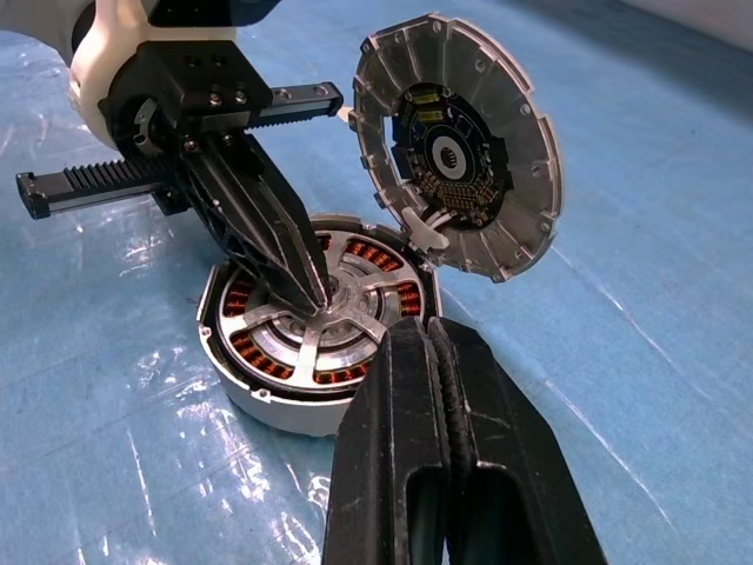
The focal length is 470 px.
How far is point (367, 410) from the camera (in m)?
0.07
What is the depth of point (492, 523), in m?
0.06
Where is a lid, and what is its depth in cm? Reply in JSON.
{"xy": [466, 175], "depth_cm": 15.8}
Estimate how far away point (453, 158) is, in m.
0.16
